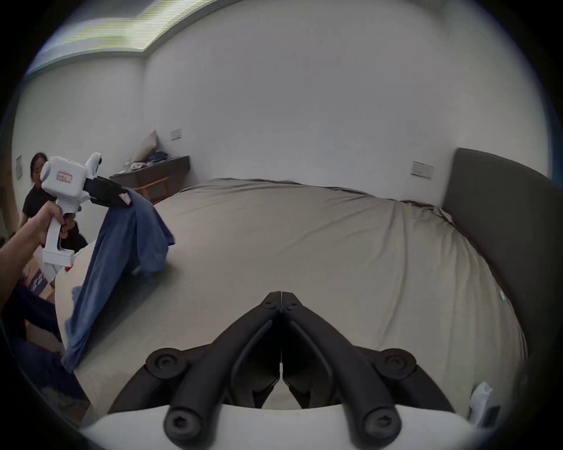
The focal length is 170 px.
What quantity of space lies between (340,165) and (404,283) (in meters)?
0.901

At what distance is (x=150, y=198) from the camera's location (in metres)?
1.235

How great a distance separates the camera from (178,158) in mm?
1316

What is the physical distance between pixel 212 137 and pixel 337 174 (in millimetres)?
1098

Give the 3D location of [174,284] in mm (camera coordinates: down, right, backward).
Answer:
(165, -303, -390)

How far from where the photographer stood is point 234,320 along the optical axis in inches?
12.42

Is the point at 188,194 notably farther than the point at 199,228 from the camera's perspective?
Yes

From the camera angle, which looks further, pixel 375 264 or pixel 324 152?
pixel 324 152

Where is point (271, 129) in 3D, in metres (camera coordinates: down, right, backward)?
(-0.703, -0.075, -1.095)

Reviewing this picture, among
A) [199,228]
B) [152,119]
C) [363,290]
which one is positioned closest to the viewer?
[363,290]

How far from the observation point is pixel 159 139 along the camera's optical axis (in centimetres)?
144.6

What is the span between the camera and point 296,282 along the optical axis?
0.415 meters

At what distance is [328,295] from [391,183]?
3.315ft

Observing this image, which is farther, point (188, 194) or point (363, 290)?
point (188, 194)

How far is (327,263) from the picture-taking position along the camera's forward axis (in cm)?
47.9

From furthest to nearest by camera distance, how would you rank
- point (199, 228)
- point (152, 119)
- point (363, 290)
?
point (152, 119) > point (199, 228) > point (363, 290)

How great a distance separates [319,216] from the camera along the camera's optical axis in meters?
0.756

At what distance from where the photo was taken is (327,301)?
1.182 feet

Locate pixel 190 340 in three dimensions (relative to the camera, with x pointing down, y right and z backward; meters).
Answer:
(0.239, -0.190, -0.259)

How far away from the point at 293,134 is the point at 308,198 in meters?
0.496

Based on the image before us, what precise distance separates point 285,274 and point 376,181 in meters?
0.976

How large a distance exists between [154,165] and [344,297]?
1.593 meters

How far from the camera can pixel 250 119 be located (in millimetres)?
1099
